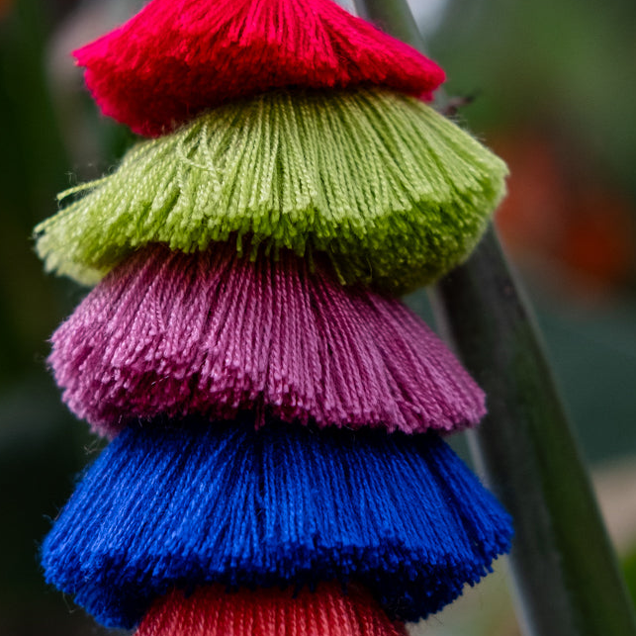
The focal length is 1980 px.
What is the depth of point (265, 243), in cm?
25.5
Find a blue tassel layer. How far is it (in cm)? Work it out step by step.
Location: (274, 516)
Opposite edges: (54, 525), (504, 512)
Size in the image = √((504 − 54)² + (525 − 512)²) = 450 px
Physical size ≈ 5.6 cm
Distance from the camera = focal length × physical size / size in the image = 1980 × 5.6 / 450 = 24.6 cm
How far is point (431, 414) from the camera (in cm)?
24.7
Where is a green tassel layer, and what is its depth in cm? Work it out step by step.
Location: (291, 189)
Opposite edges: (40, 225), (505, 172)
Size in the image = √((505 − 40)² + (225 − 172)²) = 468 px
Physical size ≈ 5.9 cm
Distance from the camera = focal length × physical size / size in the image = 1980 × 5.9 / 468 = 25.0 cm
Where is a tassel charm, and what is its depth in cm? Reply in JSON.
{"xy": [271, 391], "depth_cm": 24.3}
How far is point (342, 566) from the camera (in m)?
0.242
